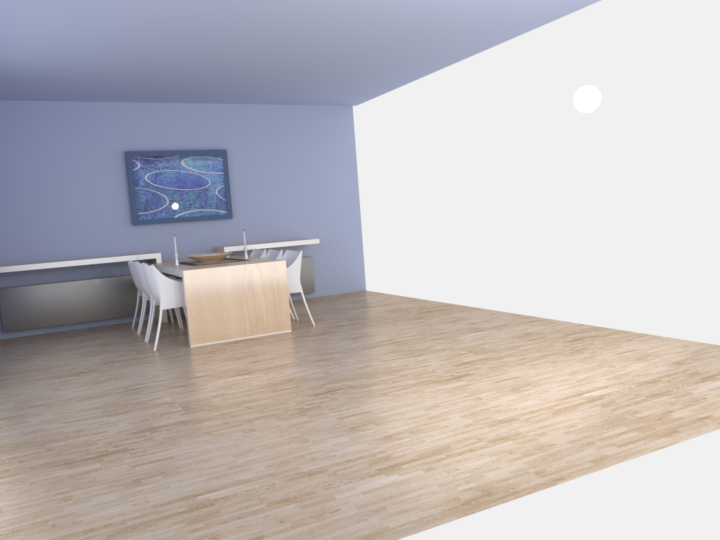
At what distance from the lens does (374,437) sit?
3081 mm

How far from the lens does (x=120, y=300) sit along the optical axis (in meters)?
7.63

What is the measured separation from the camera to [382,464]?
9.00ft

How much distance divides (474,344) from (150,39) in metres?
3.69

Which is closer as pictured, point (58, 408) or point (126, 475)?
point (126, 475)

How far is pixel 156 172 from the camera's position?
7.77m

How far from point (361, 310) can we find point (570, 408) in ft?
13.7

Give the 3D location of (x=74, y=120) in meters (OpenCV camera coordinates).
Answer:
(-3.38, -1.77, 7.39)

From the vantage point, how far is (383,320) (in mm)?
6513

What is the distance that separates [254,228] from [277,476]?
6.01 metres

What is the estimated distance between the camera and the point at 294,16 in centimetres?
491

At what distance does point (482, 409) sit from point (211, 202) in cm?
561

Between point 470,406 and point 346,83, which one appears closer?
point 470,406

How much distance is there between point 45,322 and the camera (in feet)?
23.8

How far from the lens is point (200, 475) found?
2.77m

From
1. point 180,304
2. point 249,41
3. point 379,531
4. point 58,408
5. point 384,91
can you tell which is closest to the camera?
point 379,531

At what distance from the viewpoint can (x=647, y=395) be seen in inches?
135

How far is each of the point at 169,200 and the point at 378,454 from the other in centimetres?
584

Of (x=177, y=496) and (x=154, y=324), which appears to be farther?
(x=154, y=324)

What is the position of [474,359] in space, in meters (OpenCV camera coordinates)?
(0.83, 0.65, 4.52)

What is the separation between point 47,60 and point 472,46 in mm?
4005

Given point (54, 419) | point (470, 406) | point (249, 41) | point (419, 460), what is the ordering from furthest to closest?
1. point (249, 41)
2. point (54, 419)
3. point (470, 406)
4. point (419, 460)

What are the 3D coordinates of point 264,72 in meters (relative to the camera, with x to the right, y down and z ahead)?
(-1.02, -2.10, 6.63)
